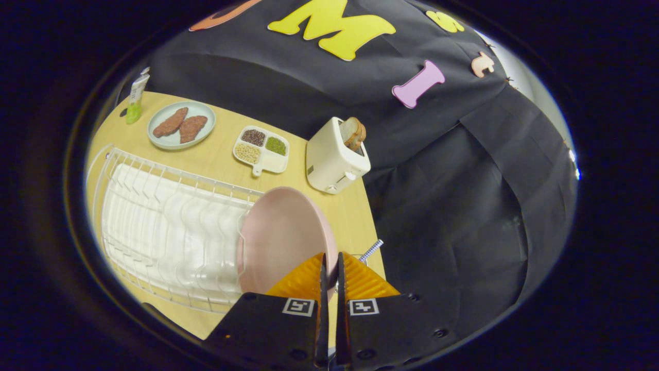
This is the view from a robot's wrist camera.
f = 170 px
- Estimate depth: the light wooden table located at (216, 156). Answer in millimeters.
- 337 mm
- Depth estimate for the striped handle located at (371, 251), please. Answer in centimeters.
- 30.6 cm
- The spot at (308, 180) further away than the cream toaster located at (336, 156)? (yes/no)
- yes
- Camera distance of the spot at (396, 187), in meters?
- 0.947 m
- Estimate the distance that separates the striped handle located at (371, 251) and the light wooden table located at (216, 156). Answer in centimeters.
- 44.6 cm
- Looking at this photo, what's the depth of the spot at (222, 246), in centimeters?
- 24.8 cm
